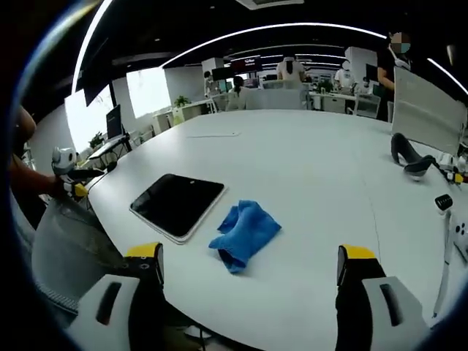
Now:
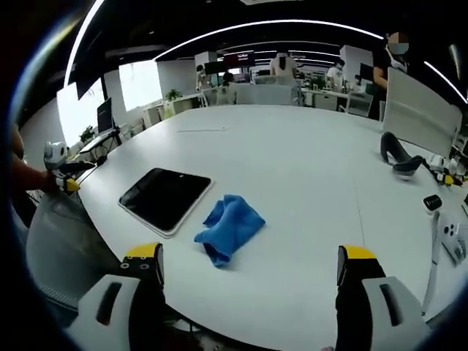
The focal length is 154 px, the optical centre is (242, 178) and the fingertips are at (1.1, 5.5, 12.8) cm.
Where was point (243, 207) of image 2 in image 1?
[258, 213]
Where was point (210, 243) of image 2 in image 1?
[225, 249]
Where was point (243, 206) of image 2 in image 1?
[258, 212]
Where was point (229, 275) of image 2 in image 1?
[245, 281]
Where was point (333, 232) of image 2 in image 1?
[348, 236]
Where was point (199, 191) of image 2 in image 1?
[213, 197]
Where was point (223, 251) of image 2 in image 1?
[239, 257]
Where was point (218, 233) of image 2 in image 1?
[233, 239]
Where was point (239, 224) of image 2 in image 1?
[255, 229]
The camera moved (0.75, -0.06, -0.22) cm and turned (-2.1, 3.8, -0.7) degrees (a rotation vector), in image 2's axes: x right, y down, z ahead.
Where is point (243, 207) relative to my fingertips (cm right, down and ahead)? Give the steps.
In image 1: (258, 213)
Lens distortion: small
Corrected for the turn = (258, 213) rotated by (2.1, -3.8, 0.7) degrees = (247, 207)
Disparity in x = 247 - 243 = 4 px, too small to triangulate
Depth ≈ 24.3 cm
Right of the camera = (x - centre x) · depth / focal length = (243 - 242) · 24.3 / 154 = 0.2 cm
Down from the camera = (y - centre y) · depth / focal length = (207 - 178) · 24.3 / 154 = 4.6 cm
From the fingertips = (right, down, depth) - fingertips = (0.2, 4.6, 24.3) - (1.1, 5.5, 12.8) = (-0.9, -0.9, 11.5) cm
Between the fingers? no
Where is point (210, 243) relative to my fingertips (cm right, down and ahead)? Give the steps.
In image 1: (225, 249)
Lens distortion: small
Corrected for the turn = (225, 249) rotated by (2.1, -3.8, 0.7) degrees = (214, 243)
Disparity in x = 214 - 210 = 4 px, too small to triangulate
Depth ≈ 18.3 cm
Right of the camera ≈ -4.2 cm
Down from the camera ≈ 8.4 cm
From the fingertips = (right, down, depth) - fingertips = (-4.2, 8.4, 18.3) - (1.1, 5.5, 12.8) = (-5.3, 2.9, 5.5) cm
Between the fingers? no
